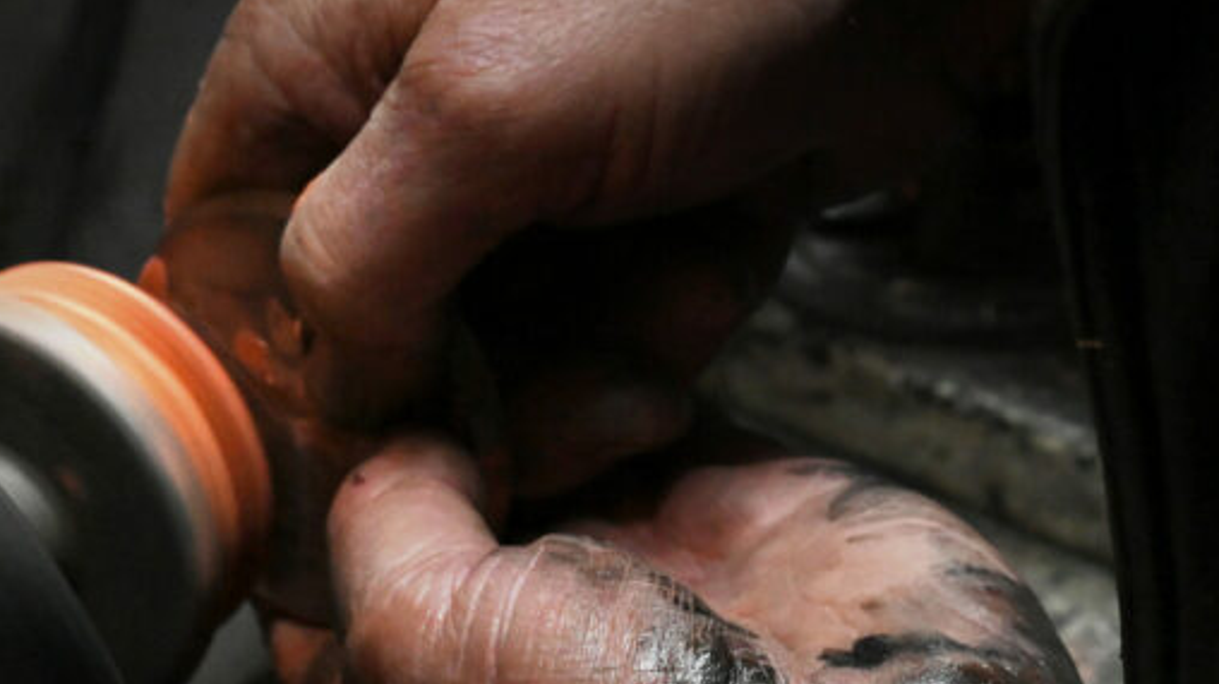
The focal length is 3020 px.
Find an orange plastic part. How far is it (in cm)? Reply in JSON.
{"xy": [169, 392], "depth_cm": 39.4}
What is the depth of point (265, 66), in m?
0.42
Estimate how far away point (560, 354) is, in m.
0.44
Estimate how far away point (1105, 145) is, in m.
0.32
